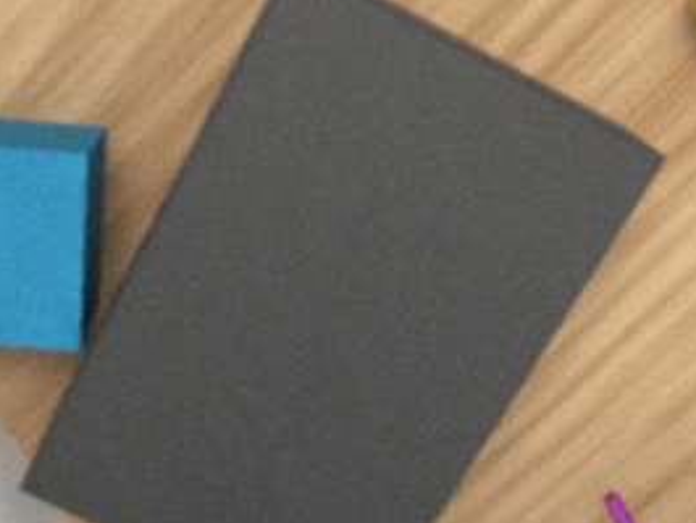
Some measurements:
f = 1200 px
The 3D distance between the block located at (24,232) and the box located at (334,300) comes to 0.056 m.
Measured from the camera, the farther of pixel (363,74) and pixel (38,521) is pixel (38,521).
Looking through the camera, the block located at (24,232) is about 0.210 m away.
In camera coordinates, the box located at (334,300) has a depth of 0.211 m.
